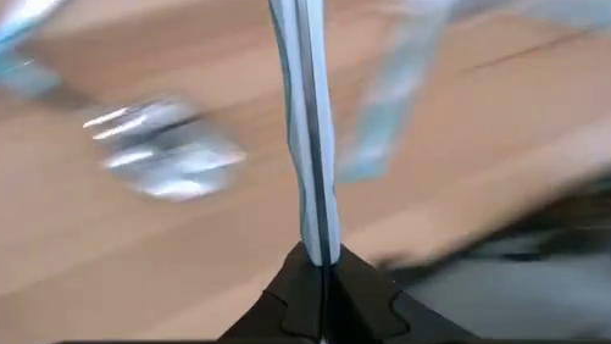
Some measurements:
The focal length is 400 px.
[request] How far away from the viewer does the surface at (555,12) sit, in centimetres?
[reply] 24.7cm.
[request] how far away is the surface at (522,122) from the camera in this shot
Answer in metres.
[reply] The camera is 0.259m from the surface at (522,122).
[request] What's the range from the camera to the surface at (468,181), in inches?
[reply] Its depth is about 9.9in.
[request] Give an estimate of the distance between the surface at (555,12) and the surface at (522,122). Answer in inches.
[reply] Approximately 2.6in.
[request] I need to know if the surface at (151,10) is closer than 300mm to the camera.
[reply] Yep.
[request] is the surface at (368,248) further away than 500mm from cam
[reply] Nope.
